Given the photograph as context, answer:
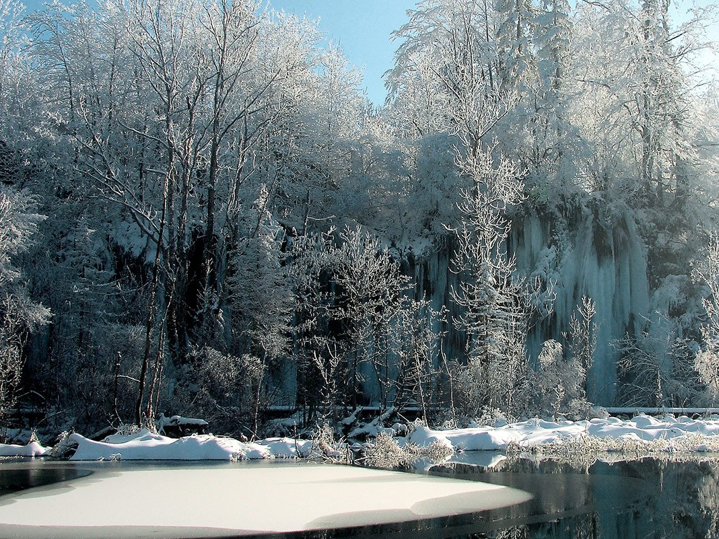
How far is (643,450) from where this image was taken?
50.5 ft

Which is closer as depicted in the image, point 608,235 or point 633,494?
point 633,494

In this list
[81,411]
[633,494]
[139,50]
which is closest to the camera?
[633,494]

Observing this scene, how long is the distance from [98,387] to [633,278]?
53.6ft

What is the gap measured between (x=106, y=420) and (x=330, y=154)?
11791 mm

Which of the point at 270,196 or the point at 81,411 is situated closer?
the point at 81,411

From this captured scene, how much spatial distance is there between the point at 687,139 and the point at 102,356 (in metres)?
19.8

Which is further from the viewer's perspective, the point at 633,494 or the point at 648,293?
the point at 648,293

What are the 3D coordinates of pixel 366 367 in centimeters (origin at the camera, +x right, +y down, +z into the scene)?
(29, 310, 2405)

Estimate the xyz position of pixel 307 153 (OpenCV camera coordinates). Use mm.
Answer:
(-1799, -4242, 26918)

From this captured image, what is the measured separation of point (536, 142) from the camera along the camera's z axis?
24603 mm

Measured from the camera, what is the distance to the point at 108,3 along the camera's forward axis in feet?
89.1

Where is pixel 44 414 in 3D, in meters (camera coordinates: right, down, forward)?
(-8.43, 3.88, 21.64)

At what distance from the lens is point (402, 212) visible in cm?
2557

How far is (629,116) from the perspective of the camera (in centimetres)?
2483

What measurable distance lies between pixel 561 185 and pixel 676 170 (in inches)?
171

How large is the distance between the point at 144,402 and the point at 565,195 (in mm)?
14344

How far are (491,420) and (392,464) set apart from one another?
472 cm

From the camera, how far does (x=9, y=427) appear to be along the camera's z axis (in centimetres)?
2114

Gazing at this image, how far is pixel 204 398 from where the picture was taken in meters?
20.4

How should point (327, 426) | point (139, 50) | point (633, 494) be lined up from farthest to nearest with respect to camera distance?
point (139, 50), point (327, 426), point (633, 494)

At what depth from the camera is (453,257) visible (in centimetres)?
2432

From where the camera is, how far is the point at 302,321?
23.8 meters
